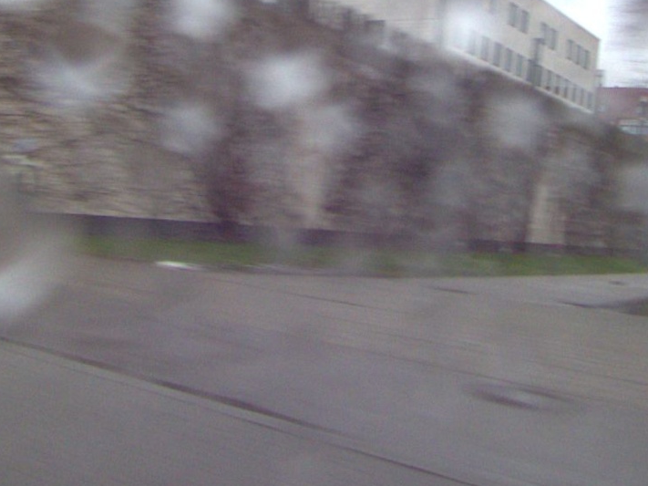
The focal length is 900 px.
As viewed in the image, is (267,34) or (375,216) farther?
(375,216)

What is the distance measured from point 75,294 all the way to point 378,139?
61.4 ft

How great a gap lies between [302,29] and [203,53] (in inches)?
158

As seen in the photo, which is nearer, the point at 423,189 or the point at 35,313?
the point at 35,313

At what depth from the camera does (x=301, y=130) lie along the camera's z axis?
79.0ft

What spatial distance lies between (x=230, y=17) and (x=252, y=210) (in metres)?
4.60

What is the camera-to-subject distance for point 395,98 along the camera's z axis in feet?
92.0

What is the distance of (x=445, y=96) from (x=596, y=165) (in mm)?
17419

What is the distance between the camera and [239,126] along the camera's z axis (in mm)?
21945

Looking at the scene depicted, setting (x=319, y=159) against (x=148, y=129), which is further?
(x=319, y=159)

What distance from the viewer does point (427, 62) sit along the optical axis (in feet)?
100

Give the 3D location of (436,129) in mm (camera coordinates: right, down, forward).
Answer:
(3786, -3714, 30546)

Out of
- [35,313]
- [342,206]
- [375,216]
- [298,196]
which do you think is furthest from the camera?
[375,216]

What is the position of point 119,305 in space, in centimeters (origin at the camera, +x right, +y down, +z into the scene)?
(-207, 61, 909)

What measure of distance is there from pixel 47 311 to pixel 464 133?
2550 cm

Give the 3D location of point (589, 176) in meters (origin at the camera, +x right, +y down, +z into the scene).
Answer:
(13.06, -3.17, 44.53)

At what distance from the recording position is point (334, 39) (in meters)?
24.9

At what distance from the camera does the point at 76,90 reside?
1753 centimetres

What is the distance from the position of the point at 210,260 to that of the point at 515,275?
34.9 ft

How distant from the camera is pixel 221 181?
2148 cm

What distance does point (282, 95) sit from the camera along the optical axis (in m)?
23.2

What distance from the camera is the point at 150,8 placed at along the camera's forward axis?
19014mm

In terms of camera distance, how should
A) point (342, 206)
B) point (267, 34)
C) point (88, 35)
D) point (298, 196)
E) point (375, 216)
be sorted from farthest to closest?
point (375, 216), point (342, 206), point (298, 196), point (267, 34), point (88, 35)
